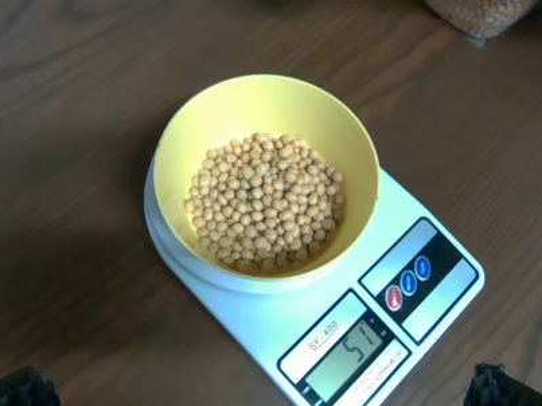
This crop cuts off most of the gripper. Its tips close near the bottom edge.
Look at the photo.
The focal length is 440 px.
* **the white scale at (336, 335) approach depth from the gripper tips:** 6 in.
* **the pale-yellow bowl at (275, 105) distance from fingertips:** 8 in.
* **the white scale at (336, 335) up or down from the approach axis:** Down.
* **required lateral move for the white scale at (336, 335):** Right.
